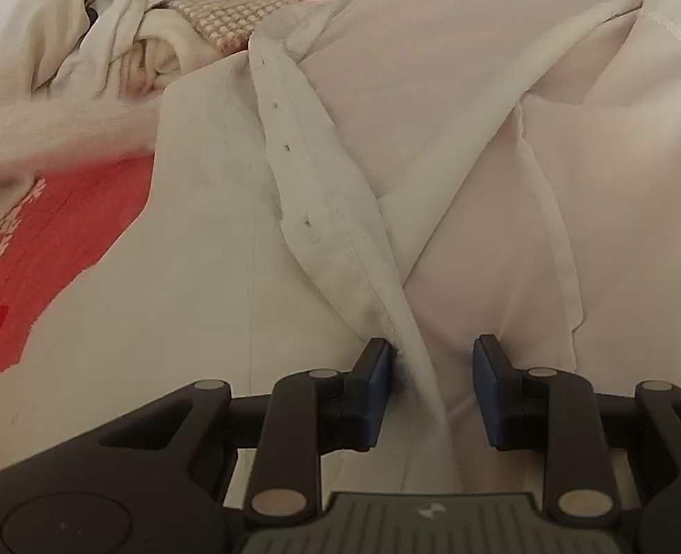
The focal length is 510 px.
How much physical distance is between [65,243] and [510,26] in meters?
0.32

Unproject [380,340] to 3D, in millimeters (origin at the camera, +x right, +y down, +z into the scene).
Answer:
(10, 16, 131)

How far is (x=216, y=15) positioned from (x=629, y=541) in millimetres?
509

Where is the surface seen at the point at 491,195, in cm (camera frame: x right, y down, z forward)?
(5.3, -2.8, 17.5)

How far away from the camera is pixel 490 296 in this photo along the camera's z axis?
148 mm

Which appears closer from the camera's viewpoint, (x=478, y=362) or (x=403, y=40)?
(x=478, y=362)

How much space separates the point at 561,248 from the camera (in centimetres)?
14.6

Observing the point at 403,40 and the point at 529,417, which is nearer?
the point at 529,417

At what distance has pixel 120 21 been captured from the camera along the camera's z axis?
17.31 inches

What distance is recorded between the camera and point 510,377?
94mm

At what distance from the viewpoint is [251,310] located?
17.4 cm

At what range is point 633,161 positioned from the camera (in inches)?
6.00

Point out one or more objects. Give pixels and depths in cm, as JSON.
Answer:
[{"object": "red flowered bed", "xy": [75, 234], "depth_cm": 32.8}, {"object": "white cotton shirt", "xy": [666, 164], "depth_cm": 14.3}]

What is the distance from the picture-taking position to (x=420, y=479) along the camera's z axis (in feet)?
0.37

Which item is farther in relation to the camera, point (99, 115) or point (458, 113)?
point (99, 115)

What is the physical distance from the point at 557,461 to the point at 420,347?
66 millimetres

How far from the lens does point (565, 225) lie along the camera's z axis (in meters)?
0.15

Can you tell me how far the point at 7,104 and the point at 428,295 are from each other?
501 mm
